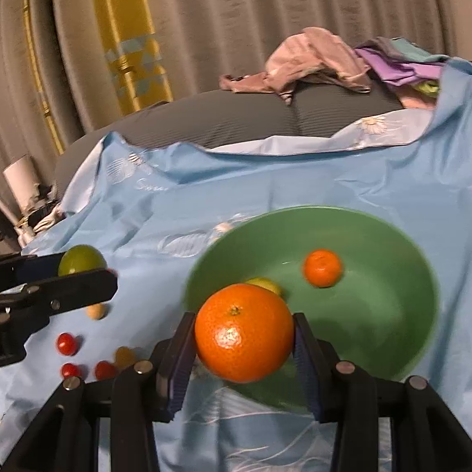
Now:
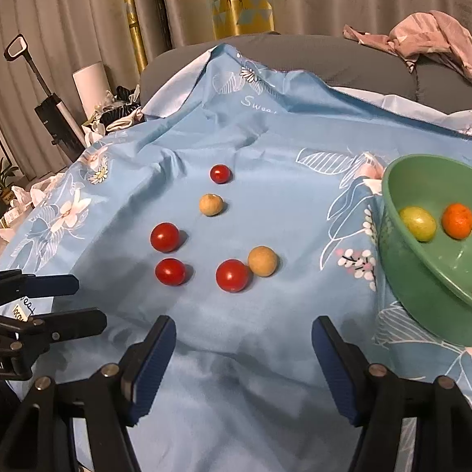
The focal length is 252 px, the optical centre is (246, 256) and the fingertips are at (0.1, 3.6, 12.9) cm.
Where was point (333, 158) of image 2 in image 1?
[191, 239]
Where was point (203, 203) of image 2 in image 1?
[89, 311]
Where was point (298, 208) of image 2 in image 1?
[161, 300]
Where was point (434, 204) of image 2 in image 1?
[294, 258]
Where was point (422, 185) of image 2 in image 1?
[269, 246]
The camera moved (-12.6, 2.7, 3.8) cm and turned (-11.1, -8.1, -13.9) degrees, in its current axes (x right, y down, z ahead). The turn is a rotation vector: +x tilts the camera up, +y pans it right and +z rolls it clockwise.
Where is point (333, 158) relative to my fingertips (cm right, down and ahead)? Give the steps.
In image 1: (191, 239)
Lens distortion: too large to triangulate
Estimated depth ~ 29.2 cm
Right of the camera ~ 11.2 cm
Down from the camera ~ -12.7 cm
Offset = (right, down, depth) - fingertips = (11.2, -12.7, 29.2) - (0.1, 3.6, 12.9) = (11.1, -16.3, 16.3) cm
Would the fingertips close on that exact spot? no
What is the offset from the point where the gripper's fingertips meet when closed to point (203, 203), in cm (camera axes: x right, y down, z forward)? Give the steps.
In image 1: (89, 311)
Lens distortion: too large to triangulate
Estimated depth ~ 27.8 cm
Right of the camera ~ -4.9 cm
Down from the camera ~ -6.0 cm
Offset = (right, down, depth) - fingertips = (-4.9, -6.0, 27.8) - (0.1, 3.6, 12.9) = (-5.0, -9.6, 14.9) cm
Would the fingertips close on that exact spot? no
